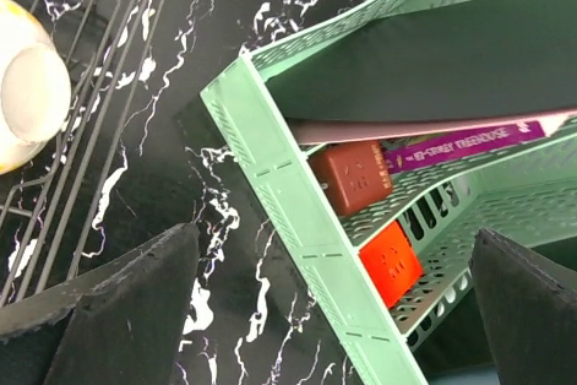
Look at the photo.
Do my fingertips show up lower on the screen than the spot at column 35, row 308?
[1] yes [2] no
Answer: 2
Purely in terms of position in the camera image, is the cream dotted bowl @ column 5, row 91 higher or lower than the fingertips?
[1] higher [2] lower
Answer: 1
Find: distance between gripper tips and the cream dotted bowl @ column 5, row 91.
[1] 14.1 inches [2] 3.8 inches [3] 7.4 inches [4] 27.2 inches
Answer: 3
